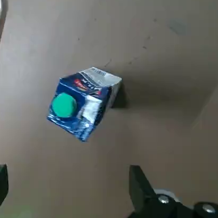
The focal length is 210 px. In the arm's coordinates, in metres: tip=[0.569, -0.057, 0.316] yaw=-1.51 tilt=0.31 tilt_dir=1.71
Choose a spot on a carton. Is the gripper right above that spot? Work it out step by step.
Carton: at (83, 103)
Spot straight below the gripper: (121, 101)
Gap right in the image ≈ -0.028 m
Gap up in the image ≈ 0.026 m
Image right, in the arm's axes = (cos(yaw), sin(yaw)) = (cos(-1.51), sin(-1.51)) = (0.061, -0.998)
Image up, in the arm's axes = (-sin(yaw), cos(yaw)) = (0.998, 0.061)
Move = gap right · image right + gap up · image up = -0.028 · (0.061, -0.998) + 0.026 · (0.998, 0.061) = (0.024, 0.030) m
Goal = tip + move = (0.569, -0.057) + (0.024, 0.030) = (0.593, -0.027) m
Distance to move = √(0.024² + 0.030²) = 0.038 m
Lined up (within 0.02 m)? 0.038 ≥ 0.02, so no
